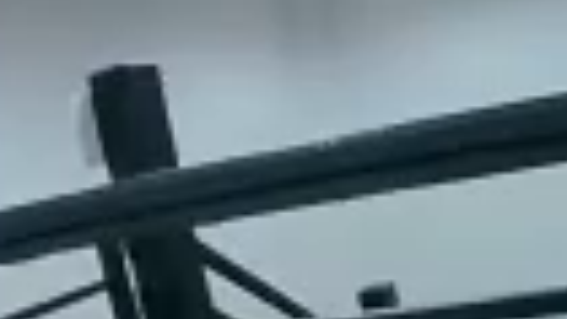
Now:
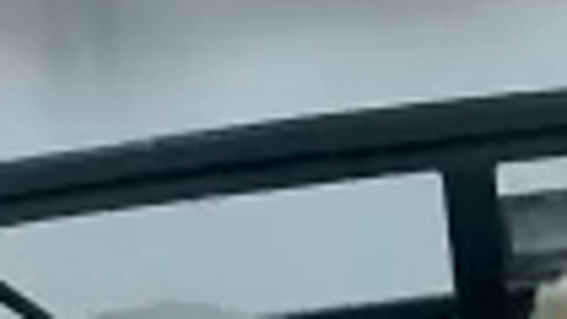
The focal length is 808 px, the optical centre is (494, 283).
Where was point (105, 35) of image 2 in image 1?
[335, 29]
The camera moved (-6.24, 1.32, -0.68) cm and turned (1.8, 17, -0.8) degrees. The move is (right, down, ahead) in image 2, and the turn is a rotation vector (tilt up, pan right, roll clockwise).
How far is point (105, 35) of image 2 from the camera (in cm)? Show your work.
Match in image 1: (335, 29)
Lens distortion: too large to triangulate
Depth ~ 546.3 cm
